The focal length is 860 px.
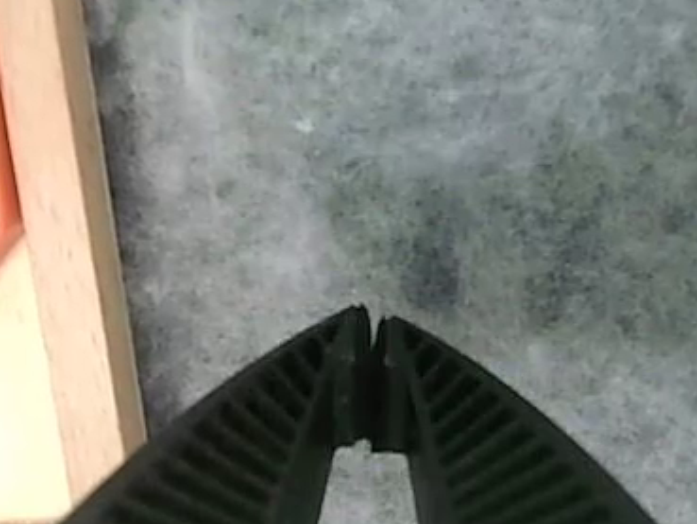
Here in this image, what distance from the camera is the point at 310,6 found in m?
0.13

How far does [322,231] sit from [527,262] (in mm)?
33

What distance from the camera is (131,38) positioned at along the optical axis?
131 millimetres

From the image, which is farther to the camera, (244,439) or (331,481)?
(331,481)

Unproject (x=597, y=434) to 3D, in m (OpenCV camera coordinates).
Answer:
(0.040, 0.028, 0.140)

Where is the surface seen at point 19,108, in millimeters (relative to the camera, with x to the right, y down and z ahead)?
(-47, -22, 126)

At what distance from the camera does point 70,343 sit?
0.14 meters

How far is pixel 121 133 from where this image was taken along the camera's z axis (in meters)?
0.14

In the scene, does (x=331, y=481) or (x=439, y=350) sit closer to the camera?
(x=439, y=350)

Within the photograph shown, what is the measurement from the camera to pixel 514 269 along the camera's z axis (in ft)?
0.44

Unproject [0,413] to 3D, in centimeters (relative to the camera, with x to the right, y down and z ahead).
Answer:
(-5.6, 2.4, 14.6)

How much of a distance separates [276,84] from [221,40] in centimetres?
1.0

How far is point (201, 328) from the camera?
0.467ft

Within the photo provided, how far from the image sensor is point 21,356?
0.469 feet

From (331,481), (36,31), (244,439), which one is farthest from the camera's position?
(331,481)

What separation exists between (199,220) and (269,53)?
0.03m

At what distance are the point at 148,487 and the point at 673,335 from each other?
84 millimetres

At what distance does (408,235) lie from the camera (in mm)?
134

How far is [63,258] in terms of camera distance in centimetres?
13.1

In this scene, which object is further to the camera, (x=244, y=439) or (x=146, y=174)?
(x=146, y=174)

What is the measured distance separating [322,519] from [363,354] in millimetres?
41

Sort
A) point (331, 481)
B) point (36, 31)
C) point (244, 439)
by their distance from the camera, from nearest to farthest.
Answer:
point (244, 439) < point (36, 31) < point (331, 481)
